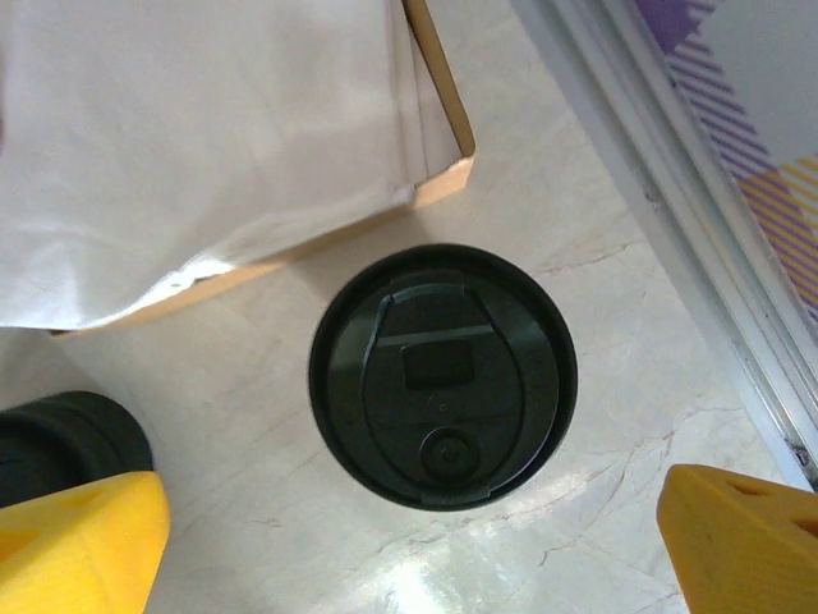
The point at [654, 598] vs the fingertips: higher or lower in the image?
lower
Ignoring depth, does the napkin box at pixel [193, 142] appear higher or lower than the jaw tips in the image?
higher
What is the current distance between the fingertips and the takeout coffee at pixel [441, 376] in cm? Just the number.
6
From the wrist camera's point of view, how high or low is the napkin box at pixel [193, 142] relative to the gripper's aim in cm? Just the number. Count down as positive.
-4
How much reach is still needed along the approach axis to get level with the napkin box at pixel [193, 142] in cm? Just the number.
19
